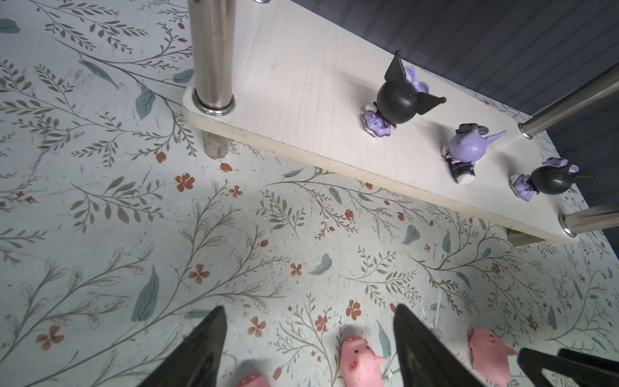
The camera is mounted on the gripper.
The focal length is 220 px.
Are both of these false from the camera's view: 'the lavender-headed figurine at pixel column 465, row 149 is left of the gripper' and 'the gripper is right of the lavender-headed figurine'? Yes
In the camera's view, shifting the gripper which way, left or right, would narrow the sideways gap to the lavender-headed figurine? Right
